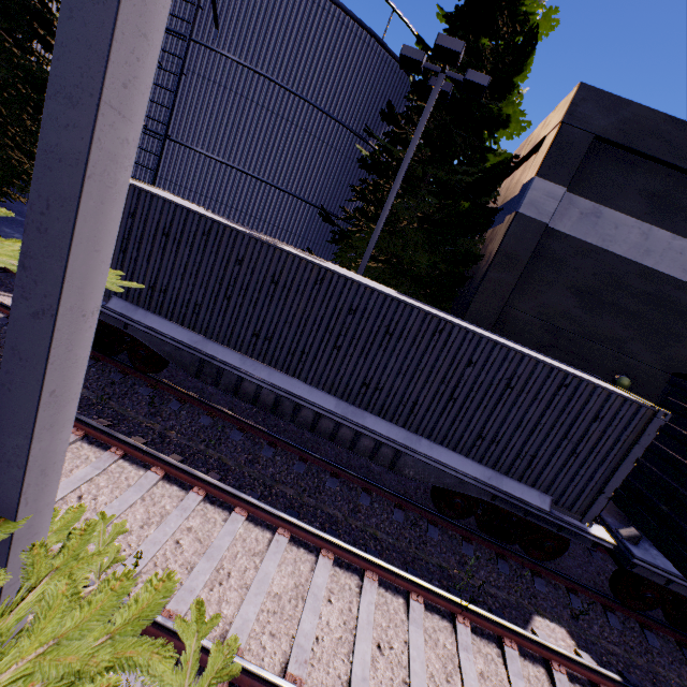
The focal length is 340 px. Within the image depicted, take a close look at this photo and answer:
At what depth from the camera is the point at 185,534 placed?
16.3 ft

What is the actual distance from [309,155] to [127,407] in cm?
1082

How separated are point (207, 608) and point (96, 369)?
5944 millimetres

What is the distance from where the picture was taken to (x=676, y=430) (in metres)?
7.74

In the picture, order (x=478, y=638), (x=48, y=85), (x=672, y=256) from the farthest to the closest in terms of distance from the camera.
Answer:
1. (x=672, y=256)
2. (x=478, y=638)
3. (x=48, y=85)

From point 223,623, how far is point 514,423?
18.8 ft

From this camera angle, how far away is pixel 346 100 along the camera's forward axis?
12828 millimetres

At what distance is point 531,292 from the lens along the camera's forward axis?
1054 centimetres

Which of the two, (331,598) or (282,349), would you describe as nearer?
(331,598)

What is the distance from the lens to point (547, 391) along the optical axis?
650 cm

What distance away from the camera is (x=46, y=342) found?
1.17m

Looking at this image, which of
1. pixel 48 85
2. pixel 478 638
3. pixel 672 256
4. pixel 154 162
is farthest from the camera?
pixel 154 162

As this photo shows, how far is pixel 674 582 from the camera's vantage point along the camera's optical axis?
6.57m

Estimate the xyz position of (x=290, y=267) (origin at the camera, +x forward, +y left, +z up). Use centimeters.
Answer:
(685, 106, 151)

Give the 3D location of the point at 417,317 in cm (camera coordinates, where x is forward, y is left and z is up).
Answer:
(663, -142, 51)

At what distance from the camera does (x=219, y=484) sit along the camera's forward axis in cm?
568

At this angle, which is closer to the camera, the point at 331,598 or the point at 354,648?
the point at 354,648

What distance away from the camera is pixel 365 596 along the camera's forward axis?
5090 millimetres

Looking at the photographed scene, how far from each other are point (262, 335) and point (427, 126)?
8613 mm

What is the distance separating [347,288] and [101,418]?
5.29m

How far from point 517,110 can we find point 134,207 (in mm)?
12265

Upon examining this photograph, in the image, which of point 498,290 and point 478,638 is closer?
point 478,638

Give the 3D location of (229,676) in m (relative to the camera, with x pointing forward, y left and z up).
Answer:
(0.94, 0.31, -0.92)
